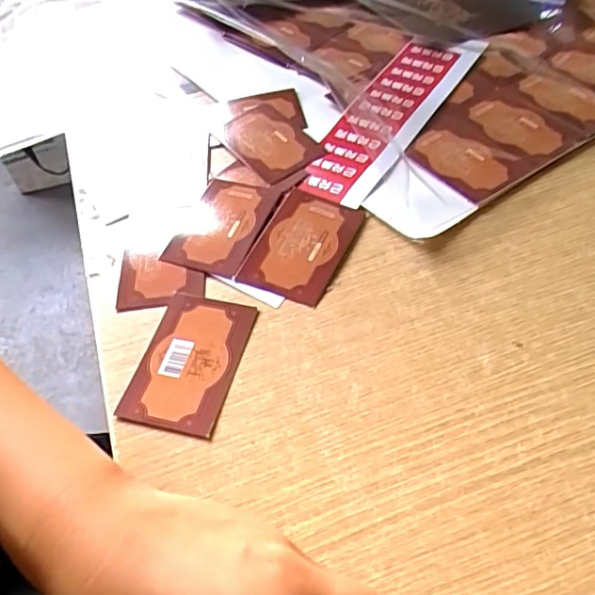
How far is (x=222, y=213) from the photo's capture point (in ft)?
1.257

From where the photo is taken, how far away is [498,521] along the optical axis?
24.9 centimetres

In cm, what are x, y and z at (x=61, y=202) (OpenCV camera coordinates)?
(-70.2, -28.2, 166.9)

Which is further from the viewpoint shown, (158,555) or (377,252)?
(377,252)

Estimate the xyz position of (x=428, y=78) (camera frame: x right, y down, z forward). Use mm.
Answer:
(108, -181, 463)

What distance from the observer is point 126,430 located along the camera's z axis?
0.292 meters

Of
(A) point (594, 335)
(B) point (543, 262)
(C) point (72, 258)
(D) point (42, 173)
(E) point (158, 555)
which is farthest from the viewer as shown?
(D) point (42, 173)

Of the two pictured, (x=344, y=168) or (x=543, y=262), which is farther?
(x=344, y=168)

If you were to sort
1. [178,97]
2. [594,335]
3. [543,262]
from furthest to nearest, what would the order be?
[178,97], [543,262], [594,335]

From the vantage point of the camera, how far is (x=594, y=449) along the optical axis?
265 mm

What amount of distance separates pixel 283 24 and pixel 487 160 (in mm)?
258

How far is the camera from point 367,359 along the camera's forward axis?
306 millimetres

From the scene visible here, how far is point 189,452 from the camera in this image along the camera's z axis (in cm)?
28.2

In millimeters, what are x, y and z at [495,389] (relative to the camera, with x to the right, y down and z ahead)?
(102, 47, 289)

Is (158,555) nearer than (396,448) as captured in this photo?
Yes

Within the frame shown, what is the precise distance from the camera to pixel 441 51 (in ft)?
1.574

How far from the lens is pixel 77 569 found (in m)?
0.179

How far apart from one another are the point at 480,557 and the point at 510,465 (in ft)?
0.151

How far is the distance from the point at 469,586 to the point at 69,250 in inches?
56.65

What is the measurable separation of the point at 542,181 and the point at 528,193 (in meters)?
0.015

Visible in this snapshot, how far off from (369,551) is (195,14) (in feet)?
1.667

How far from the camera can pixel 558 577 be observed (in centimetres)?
23.3

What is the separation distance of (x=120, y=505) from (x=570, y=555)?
0.186 meters
